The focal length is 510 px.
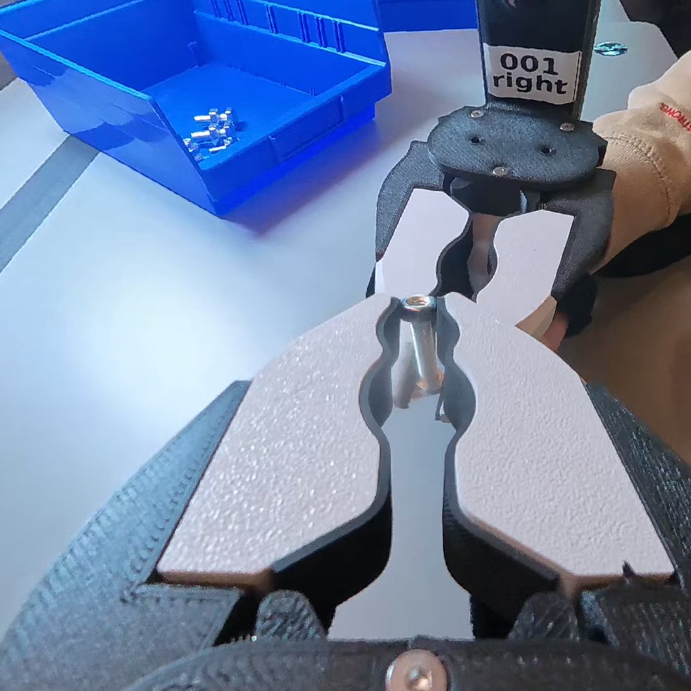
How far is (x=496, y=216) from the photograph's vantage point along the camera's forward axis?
212 millimetres

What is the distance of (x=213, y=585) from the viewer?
2.62 inches

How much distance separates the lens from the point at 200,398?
0.31 meters

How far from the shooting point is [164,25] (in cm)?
57.9

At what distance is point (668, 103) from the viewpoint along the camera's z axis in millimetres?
287

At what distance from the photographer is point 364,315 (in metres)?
0.12

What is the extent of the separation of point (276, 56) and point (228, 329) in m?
0.35

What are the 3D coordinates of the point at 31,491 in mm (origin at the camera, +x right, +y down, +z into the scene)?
(-157, 75, 292)

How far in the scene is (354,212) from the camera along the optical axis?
0.40m

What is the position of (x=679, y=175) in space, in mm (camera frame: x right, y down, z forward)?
(201, -103, 277)

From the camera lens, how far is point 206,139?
0.49 m

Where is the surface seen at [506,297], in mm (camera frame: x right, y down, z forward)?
(56, -17, 168)

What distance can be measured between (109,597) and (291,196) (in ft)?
1.29

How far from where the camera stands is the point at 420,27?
65.2 centimetres
